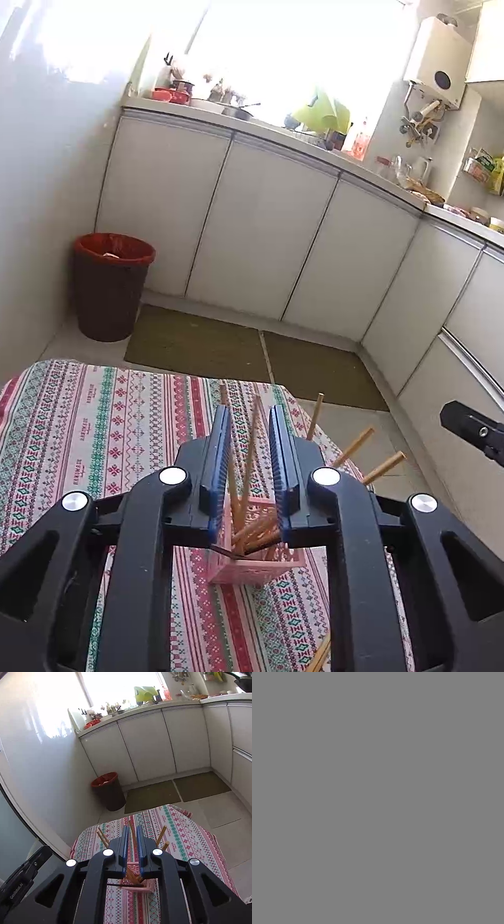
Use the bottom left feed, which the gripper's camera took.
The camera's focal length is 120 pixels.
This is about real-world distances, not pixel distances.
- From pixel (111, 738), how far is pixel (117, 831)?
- Roughly 33.0 in
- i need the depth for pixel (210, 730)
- Roughly 29.3 in
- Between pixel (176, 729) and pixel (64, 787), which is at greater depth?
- Pixel (176, 729)
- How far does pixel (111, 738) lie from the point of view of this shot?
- Roughly 38.9 in
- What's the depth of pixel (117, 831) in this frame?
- Roughly 20.4 in
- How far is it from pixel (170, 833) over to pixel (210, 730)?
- Roughly 39.4 in
